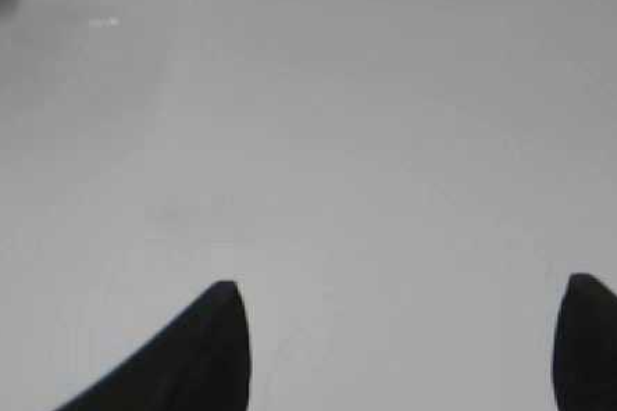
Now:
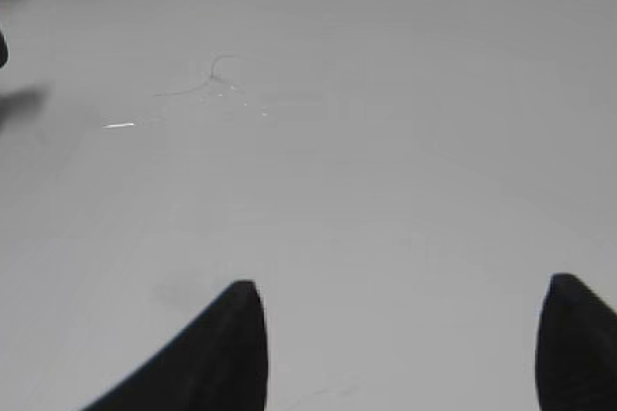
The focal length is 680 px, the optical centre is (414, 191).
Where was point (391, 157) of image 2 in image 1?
[398, 62]
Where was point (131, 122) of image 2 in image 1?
[115, 19]
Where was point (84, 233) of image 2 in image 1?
[70, 144]
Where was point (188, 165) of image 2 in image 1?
[178, 69]
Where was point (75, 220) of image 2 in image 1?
[60, 128]
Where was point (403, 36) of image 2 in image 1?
out of view
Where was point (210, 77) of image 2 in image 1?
out of view
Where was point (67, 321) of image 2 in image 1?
[57, 238]
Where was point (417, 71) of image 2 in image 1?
out of view
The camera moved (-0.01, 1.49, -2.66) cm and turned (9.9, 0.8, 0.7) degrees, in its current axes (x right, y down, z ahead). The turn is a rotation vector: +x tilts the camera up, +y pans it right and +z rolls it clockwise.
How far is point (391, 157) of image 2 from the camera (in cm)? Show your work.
Same point in image 1: (398, 62)
Lens distortion: small
Corrected for the turn = (398, 62) rotated by (-9.9, -0.8, -0.7) degrees = (388, 181)
Disparity in y = 181 - 157 = 24 px
Pixels from centre = 181 - 191 = -10 px
Depth = (focal length * move down - pixels from centre * move ahead) / disparity = (680 * 1.49 - (-10) * (-2.66)) / 24 = (1013.2 - 26.6) / 24 = 986.6 / 24 = 41.1 cm
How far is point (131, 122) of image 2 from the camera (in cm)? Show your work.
Same point in image 1: (115, 19)
Lens distortion: small
Corrected for the turn = (115, 19) rotated by (-9.9, -0.8, -0.7) degrees = (111, 143)
Disparity in y = 143 - 122 = 21 px
Pixels from centre = 143 - 191 = -48 px
Depth = (focal length * move down - pixels from centre * move ahead) / disparity = (680 * 1.49 - (-48) * (-2.66)) / 21 = (1013.2 - 127.68) / 21 = 885.52 / 21 = 42.2 cm
